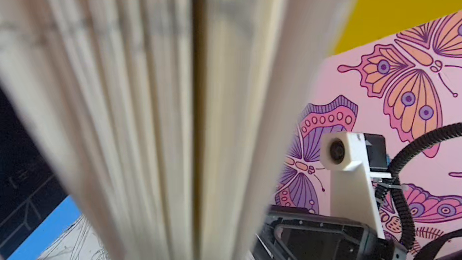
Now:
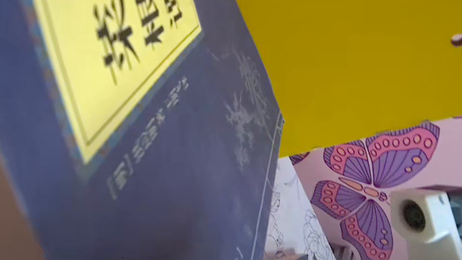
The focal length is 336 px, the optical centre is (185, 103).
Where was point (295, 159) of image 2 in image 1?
hidden
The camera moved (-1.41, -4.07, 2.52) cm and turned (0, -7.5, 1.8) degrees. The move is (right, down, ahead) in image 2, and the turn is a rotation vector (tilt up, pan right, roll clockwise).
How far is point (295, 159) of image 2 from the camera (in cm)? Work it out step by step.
In image 1: hidden, so can't triangulate
Estimated depth ≈ 65.0 cm
